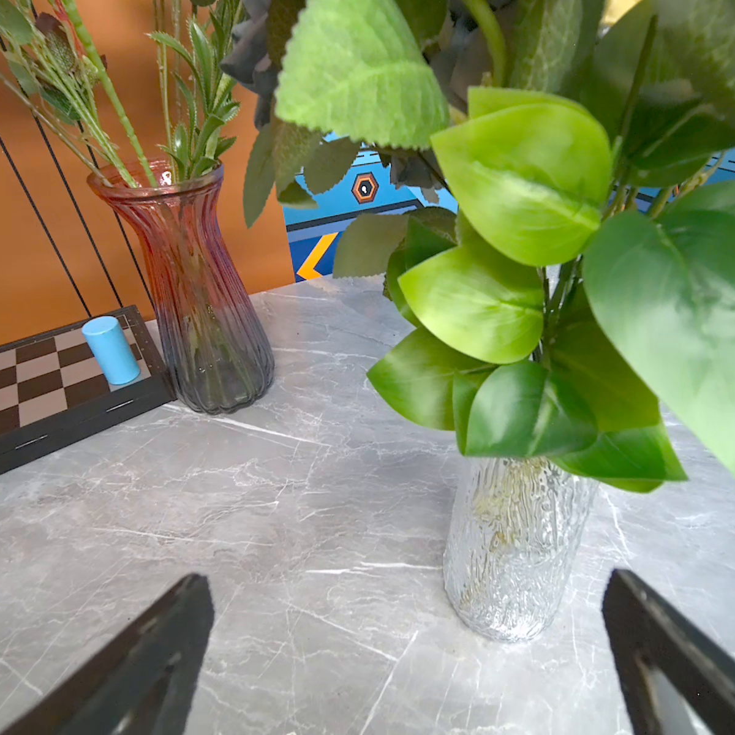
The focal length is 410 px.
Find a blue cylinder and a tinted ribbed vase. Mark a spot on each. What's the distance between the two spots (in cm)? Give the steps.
Blue cylinder: at (102, 332), depth ~ 37.6 cm
Tinted ribbed vase: at (217, 350), depth ~ 39.7 cm
Gap across the image ~ 9.6 cm
Depth gap = 39.7 - 37.6 = 2.1 cm
Total distance = sqrt(gap across the image**2 + depth gap**2) = sqrt(9.6**2 + 2.1**2) = 9.8 cm
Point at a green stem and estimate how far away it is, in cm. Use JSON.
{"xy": [90, 52], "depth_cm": 25.1}
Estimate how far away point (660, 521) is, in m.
0.336
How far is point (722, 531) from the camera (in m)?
0.329
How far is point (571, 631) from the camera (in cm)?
27.7
